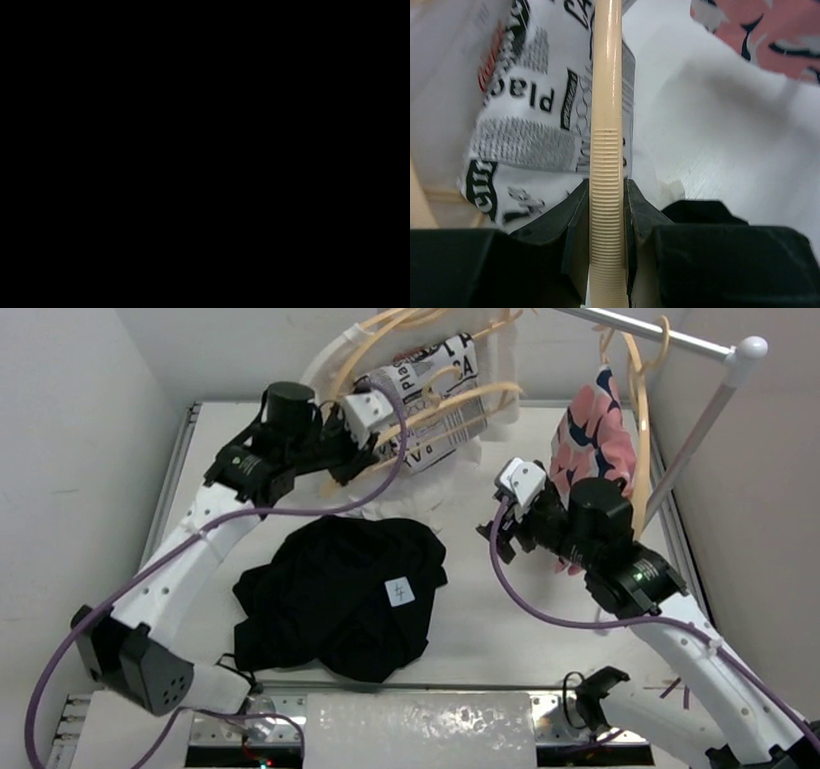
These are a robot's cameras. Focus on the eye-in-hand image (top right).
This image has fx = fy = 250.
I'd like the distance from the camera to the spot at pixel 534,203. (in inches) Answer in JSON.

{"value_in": 7.5}

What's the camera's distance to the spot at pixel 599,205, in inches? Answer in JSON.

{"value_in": 4.6}

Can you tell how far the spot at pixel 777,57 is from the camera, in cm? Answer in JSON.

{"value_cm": 35.6}

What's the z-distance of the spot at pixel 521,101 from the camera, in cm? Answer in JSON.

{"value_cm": 18.9}

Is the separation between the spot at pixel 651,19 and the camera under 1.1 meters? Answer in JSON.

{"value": true}

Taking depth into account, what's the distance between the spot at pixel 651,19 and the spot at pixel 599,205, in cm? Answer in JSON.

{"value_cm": 62.9}

